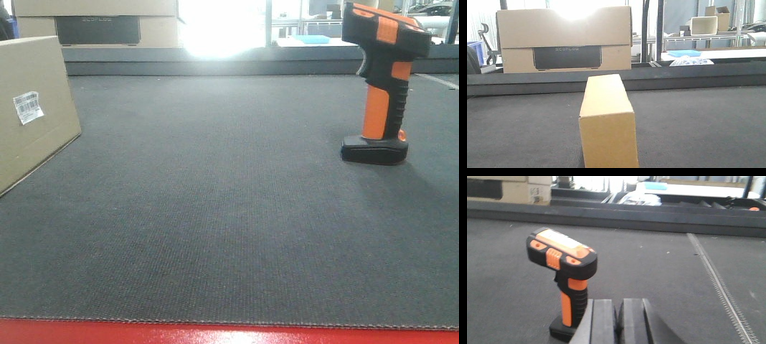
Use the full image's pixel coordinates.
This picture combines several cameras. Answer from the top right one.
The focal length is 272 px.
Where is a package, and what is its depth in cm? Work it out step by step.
Pixel: (608, 132)
Opposite edges: (581, 136), (635, 130)
Size in pixels = √((635 - 581)² + (136 - 130)²) = 54 px
Physical size ≈ 5.3 cm
Distance = focal length · physical size / size in pixels = 272 · 5.3 / 54 = 26.7 cm
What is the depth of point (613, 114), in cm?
25.2
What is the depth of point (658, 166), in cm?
45.6
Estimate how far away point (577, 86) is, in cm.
99.6
